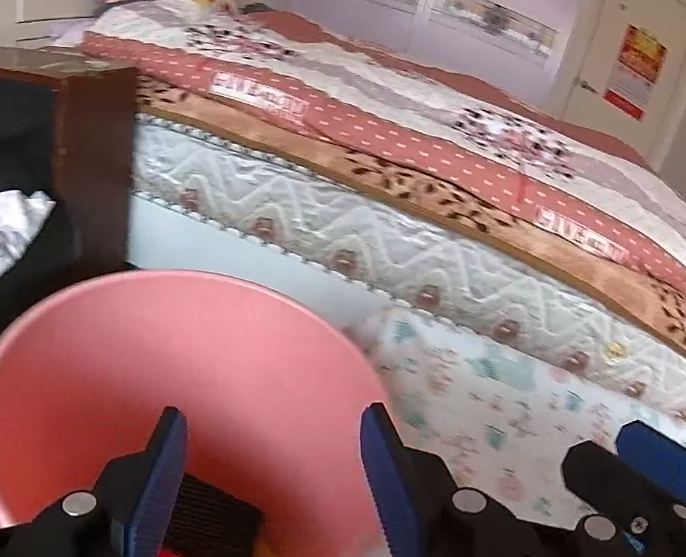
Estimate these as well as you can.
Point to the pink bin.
(103,377)
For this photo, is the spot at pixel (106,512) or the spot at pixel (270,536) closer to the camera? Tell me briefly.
The spot at pixel (106,512), by the look of it.
